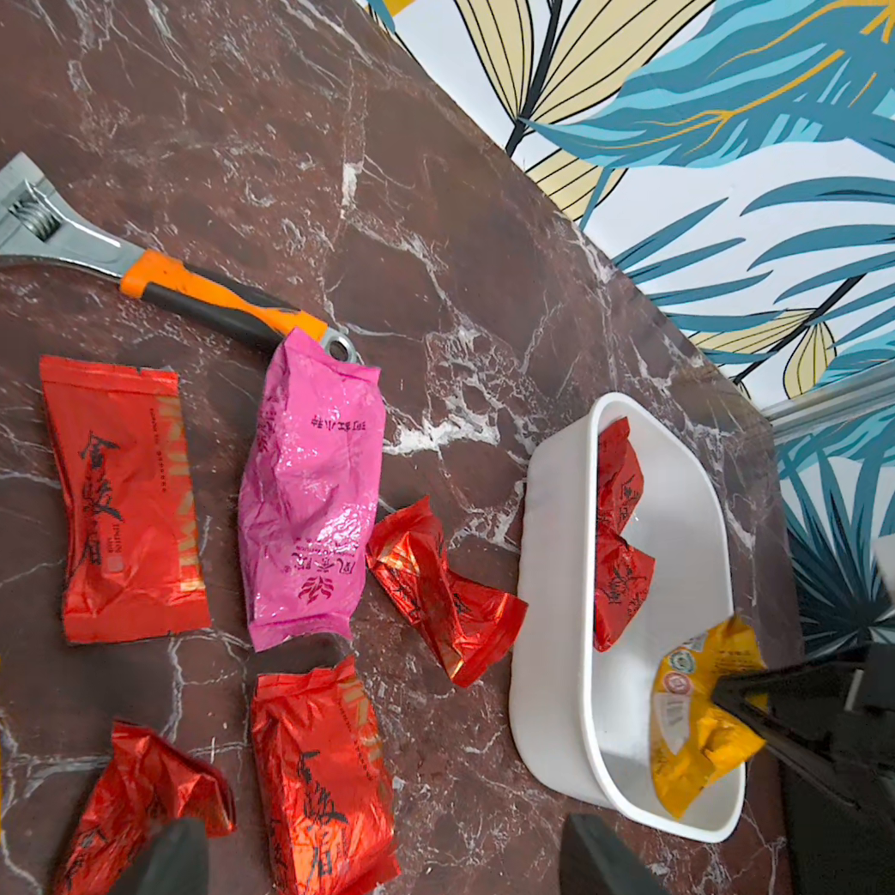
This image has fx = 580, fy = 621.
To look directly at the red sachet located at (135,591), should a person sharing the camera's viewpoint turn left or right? left
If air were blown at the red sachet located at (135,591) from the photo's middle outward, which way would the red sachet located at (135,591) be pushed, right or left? left
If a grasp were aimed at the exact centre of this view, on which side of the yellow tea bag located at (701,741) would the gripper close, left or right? left
